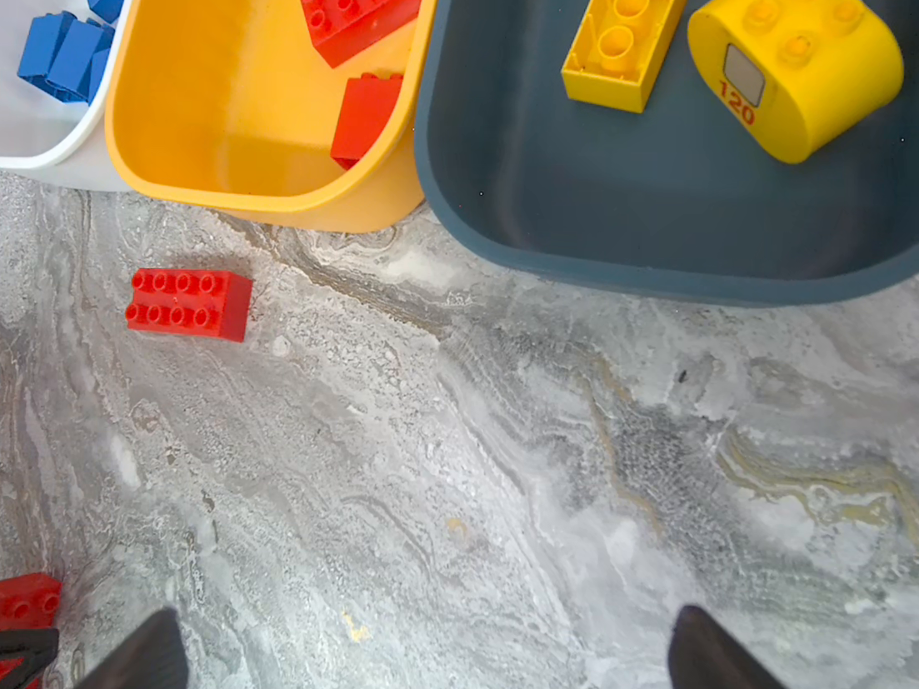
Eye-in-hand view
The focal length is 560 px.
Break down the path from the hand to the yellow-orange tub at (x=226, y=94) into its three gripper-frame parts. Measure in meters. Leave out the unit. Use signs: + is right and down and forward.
(-0.106, -0.051, 0.276)
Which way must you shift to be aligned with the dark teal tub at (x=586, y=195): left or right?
right
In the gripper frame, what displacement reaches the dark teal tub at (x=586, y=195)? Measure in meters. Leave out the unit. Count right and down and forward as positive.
(0.071, -0.026, 0.167)
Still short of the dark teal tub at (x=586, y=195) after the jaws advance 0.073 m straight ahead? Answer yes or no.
Yes
